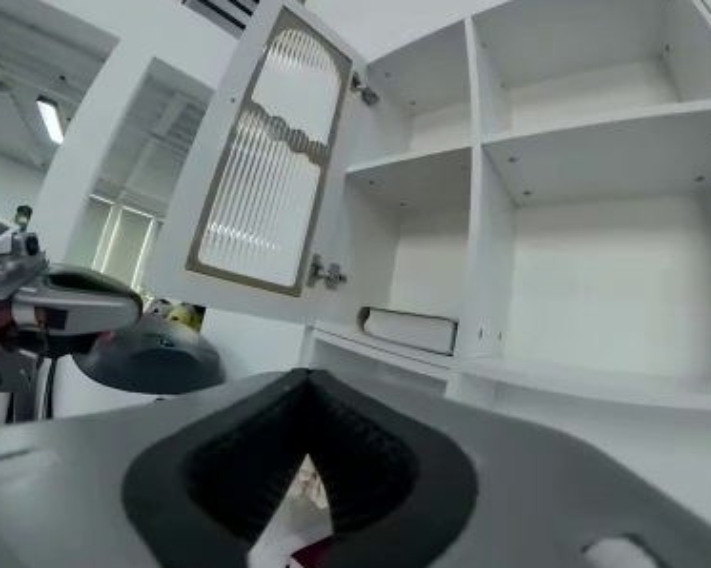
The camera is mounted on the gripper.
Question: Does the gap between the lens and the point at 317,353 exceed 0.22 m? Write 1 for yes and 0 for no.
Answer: 1

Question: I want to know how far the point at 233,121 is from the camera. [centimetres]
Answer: 37.6 cm.

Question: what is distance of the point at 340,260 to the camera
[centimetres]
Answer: 57.5 cm.

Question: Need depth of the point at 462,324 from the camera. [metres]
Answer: 0.366 m.

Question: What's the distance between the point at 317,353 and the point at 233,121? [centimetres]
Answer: 43.3 cm.

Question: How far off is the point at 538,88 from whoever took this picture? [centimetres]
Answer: 52.4 cm.

